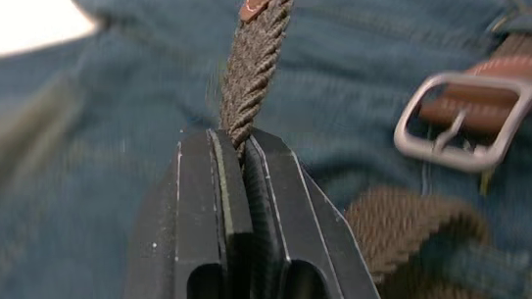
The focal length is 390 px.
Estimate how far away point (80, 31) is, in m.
0.376
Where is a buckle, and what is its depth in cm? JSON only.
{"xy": [483, 158], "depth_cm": 14.8}
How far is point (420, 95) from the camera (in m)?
0.185
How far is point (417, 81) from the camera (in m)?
0.201
